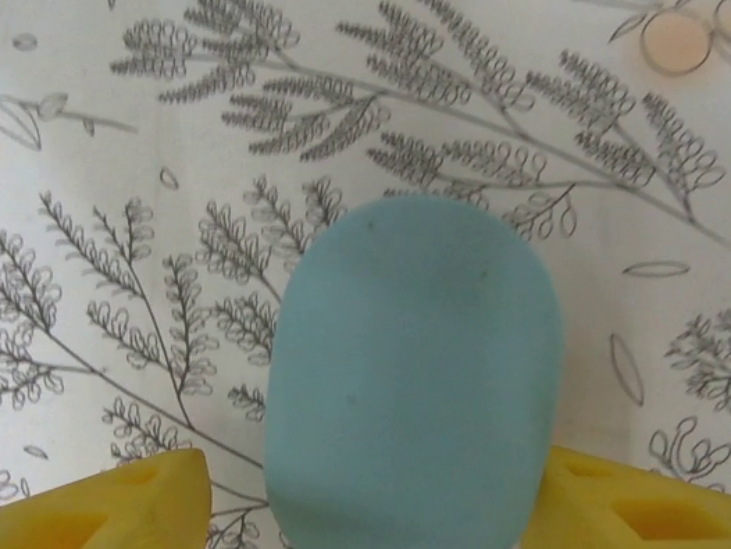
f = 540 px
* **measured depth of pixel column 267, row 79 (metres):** 0.095
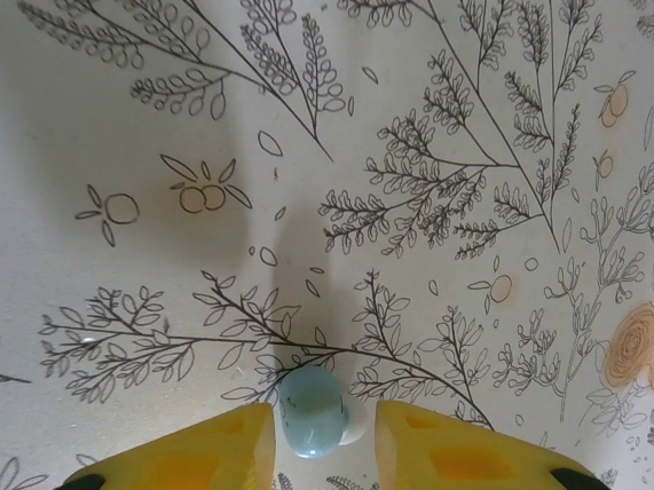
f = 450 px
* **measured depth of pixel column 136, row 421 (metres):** 0.092
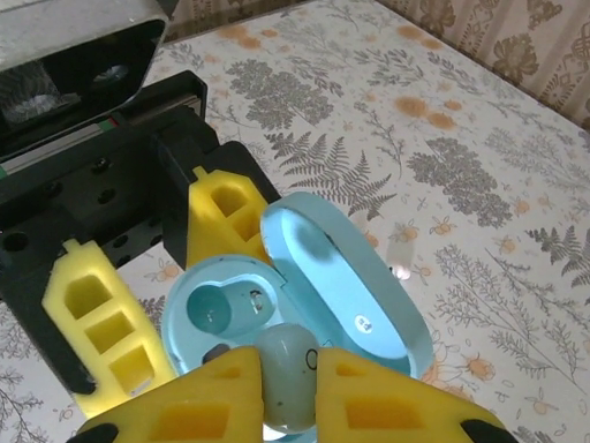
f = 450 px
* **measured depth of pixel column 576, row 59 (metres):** 0.545
